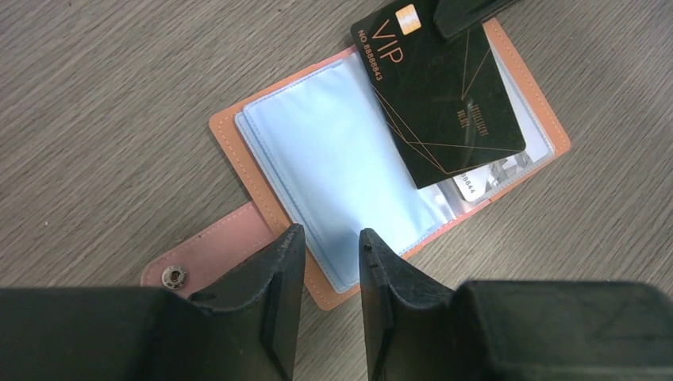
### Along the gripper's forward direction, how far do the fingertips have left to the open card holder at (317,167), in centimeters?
I'd say 3.1cm.

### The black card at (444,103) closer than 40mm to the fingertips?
no

